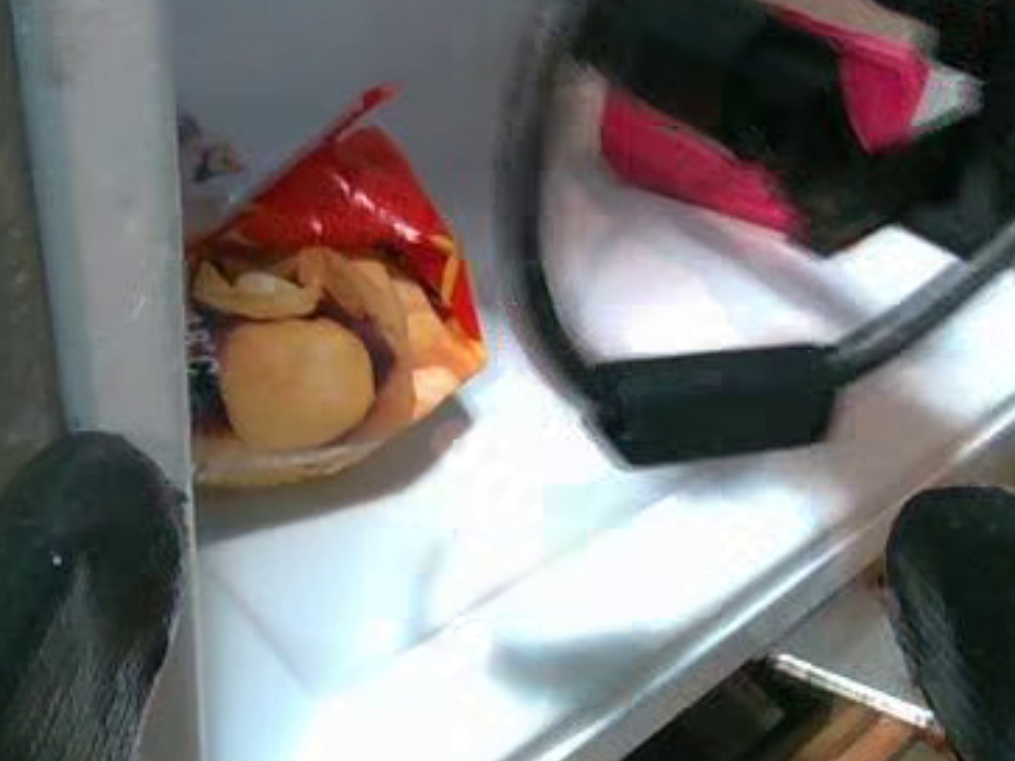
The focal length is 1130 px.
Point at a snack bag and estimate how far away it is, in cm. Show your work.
Position in the image: (331, 317)
Edges: (257, 197), (367, 451)
Span in pixels = √((367 − 257)² + (451 − 197)²) = 277 px
True span ≈ 5.8 cm
Distance from the camera = focal length × true span / span in pixels = 1130 × 5.8 / 277 = 23.7 cm
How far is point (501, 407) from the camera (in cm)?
28.2
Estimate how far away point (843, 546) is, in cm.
27.3
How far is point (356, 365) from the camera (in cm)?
22.0
